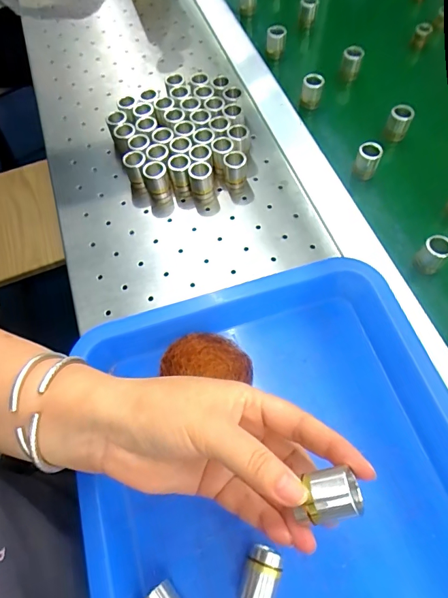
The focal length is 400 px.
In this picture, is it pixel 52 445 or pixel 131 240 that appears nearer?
pixel 52 445

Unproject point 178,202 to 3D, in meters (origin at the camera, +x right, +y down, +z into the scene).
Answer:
(-0.049, -0.102, 0.422)

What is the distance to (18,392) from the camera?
0.222 m

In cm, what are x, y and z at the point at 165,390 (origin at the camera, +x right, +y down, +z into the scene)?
(-3.1, 4.9, 21.3)

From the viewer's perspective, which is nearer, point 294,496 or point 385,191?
point 294,496

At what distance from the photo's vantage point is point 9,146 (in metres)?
1.117

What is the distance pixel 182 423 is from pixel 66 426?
6.7 cm

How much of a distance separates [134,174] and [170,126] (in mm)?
67

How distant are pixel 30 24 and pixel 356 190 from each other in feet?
2.505

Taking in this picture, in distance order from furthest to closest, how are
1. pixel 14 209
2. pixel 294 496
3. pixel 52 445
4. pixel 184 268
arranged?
1. pixel 14 209
2. pixel 184 268
3. pixel 52 445
4. pixel 294 496

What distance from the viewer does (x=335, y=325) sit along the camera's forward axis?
330 mm

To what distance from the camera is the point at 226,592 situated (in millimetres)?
255

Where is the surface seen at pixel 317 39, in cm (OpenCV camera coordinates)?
(22.9, -63.6, 97.7)

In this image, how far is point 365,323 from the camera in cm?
32.7

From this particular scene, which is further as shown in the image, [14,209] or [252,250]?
[14,209]

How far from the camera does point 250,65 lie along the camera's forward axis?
953 millimetres

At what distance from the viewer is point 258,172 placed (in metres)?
0.420

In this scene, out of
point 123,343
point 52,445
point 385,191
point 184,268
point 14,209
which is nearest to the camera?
point 52,445

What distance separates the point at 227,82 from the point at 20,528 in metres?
0.436

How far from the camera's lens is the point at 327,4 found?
89.3cm

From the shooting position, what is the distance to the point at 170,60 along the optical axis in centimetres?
52.1

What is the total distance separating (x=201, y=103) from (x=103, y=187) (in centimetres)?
13.6
